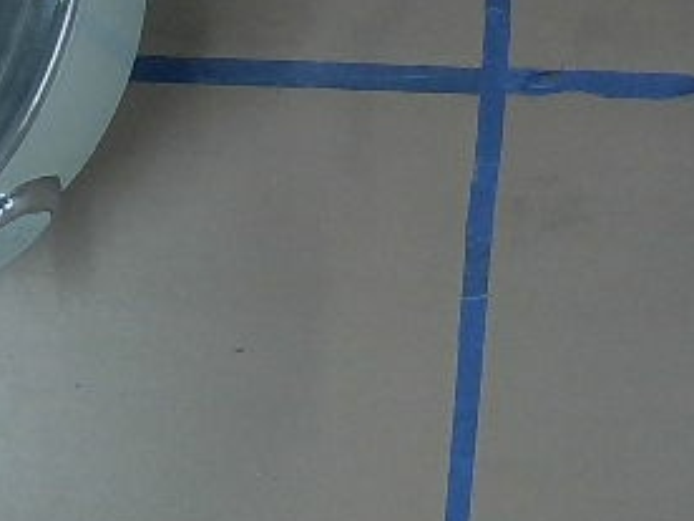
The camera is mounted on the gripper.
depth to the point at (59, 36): 330 mm
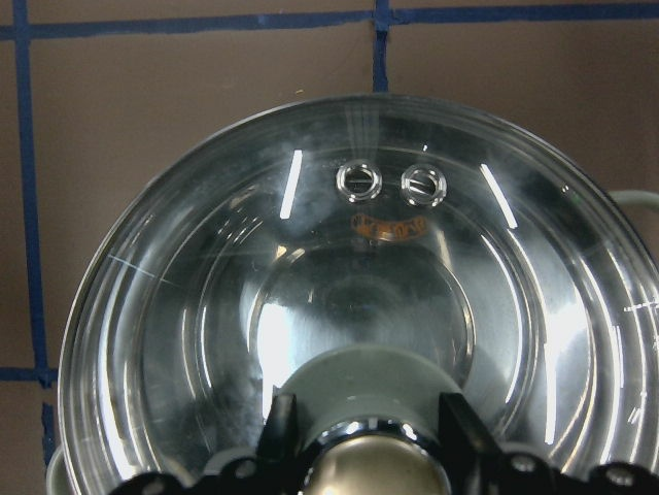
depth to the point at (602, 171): 314 mm
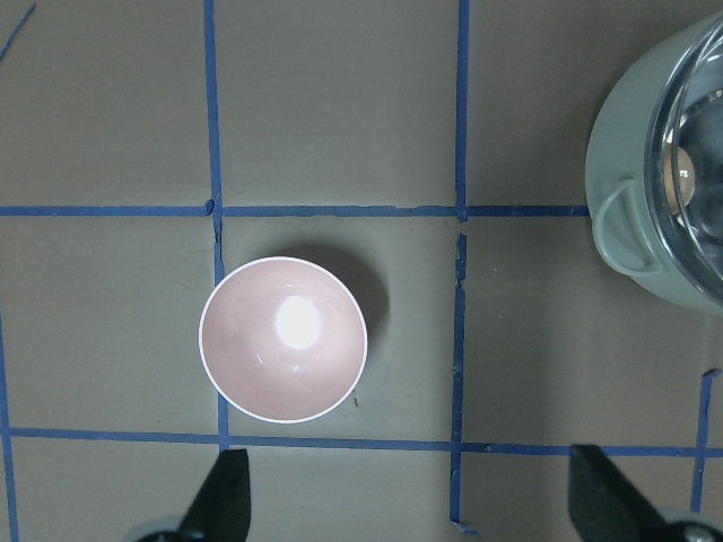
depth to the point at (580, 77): 481 mm
